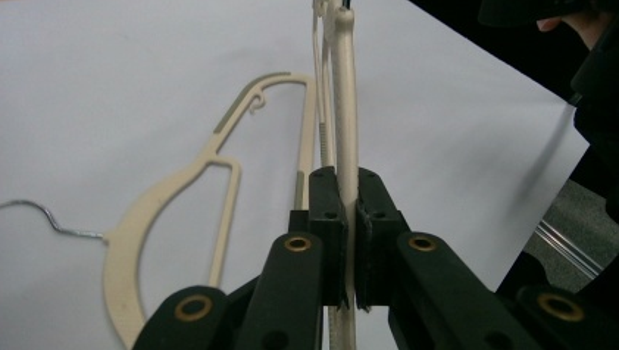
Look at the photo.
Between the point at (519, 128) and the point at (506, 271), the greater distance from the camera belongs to the point at (519, 128).
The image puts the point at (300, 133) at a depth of 296 millimeters.
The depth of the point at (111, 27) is 327 millimeters.
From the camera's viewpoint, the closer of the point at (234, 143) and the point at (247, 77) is the point at (234, 143).
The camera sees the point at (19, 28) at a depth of 296 millimeters.
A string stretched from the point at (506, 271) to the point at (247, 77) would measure 294 millimeters.
